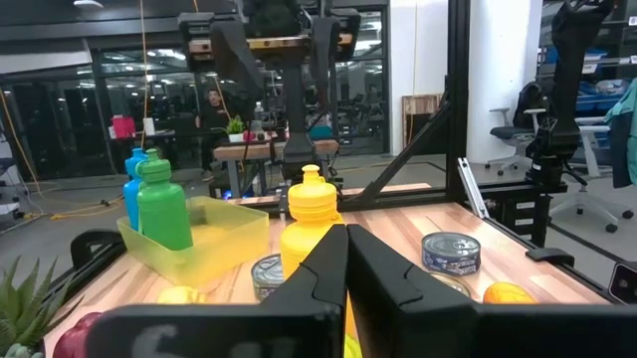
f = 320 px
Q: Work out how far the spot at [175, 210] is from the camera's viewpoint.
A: approximately 0.5 m
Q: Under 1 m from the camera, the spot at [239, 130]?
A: no
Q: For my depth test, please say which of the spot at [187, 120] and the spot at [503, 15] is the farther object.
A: the spot at [187, 120]
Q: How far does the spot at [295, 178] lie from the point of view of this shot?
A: approximately 0.7 m
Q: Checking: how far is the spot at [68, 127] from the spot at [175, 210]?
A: approximately 4.9 m
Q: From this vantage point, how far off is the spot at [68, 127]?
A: approximately 4.2 m
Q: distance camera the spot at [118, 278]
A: approximately 0.5 m
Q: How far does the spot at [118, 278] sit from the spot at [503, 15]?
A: approximately 4.2 m
